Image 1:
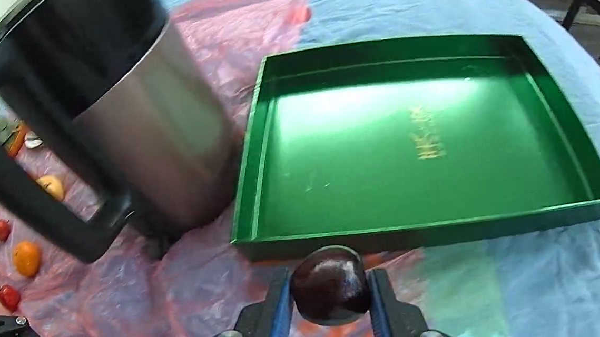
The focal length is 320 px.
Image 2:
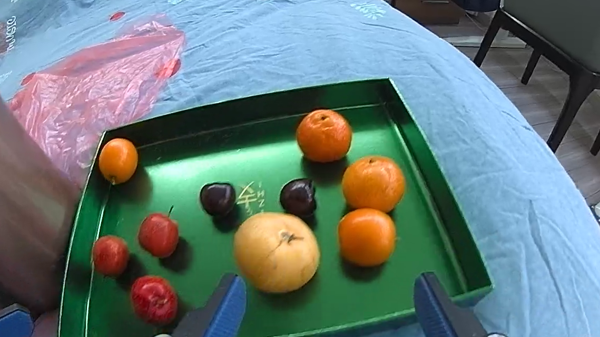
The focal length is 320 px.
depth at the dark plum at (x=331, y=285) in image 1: 103mm
